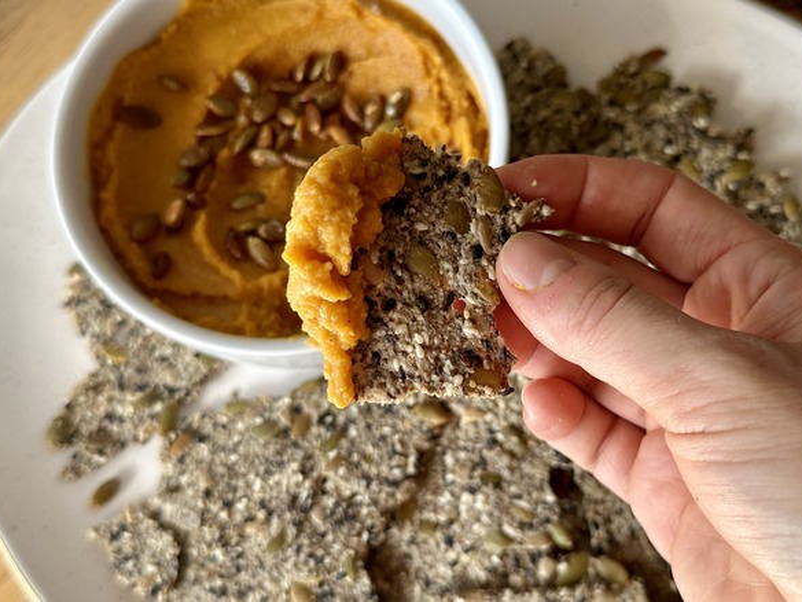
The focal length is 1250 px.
Operator: how far away is the cracker held in hand from the camera in this shot
Robot: 26.5cm.
